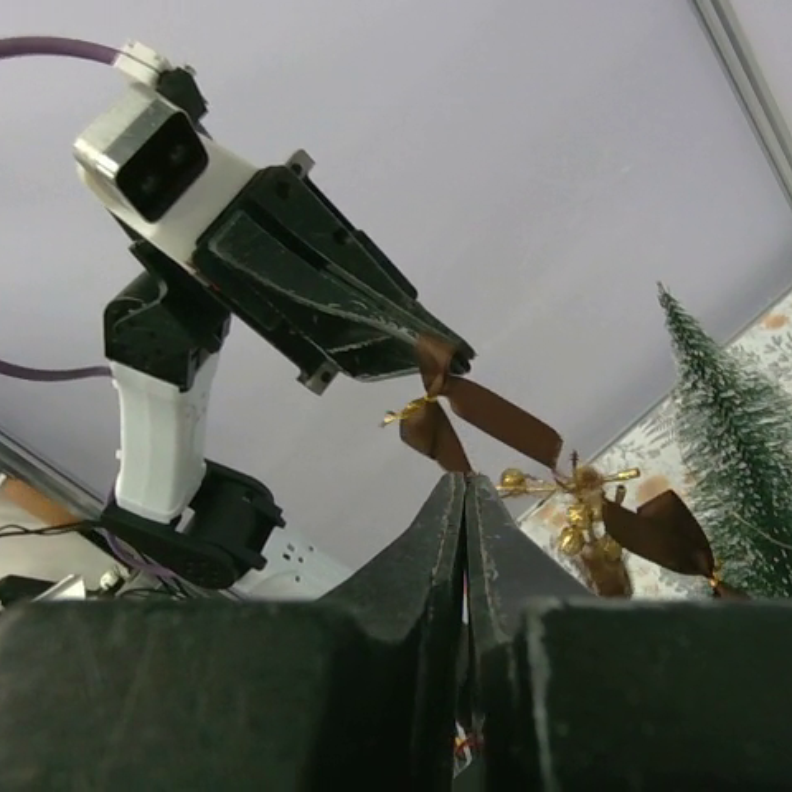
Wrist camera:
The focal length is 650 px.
Which side should I shove the tree at column 777, row 499 from, right or left, so it slides out of the frame across the closer side edge?
Answer: left
If the tree at column 777, row 499 and the brown bow at column 433, row 350 traded places, would the tree at column 777, row 499 then be on the right or left of the brown bow at column 433, row 350 in the photo?
Answer: left
Pushing a blind up over this picture from the bottom, which disappears first: the brown bow at column 433, row 350 or the tree at column 777, row 499?
Answer: the tree
